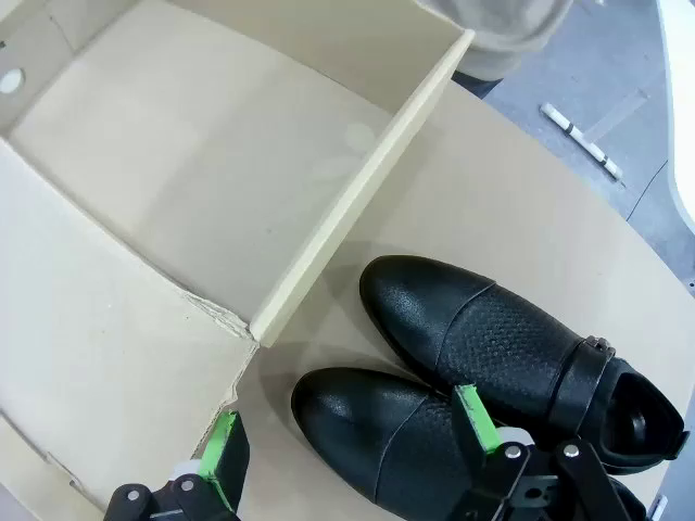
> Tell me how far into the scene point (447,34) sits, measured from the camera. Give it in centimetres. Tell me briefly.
Relative to the camera, point (447,34) sits at a depth of 20.4 centimetres.
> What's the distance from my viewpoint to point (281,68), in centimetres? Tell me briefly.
Point (281,68) is at a depth of 30.7 centimetres.
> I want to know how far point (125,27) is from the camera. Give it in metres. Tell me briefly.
Point (125,27) has a depth from the camera of 0.296 metres.
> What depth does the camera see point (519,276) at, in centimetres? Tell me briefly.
In this image, the depth of point (519,276) is roughly 30.0 centimetres.
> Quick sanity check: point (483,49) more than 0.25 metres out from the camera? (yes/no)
Yes
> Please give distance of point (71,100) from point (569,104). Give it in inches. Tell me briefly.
The real-world distance between point (71,100) and point (569,104) is approximately 72.7 inches.
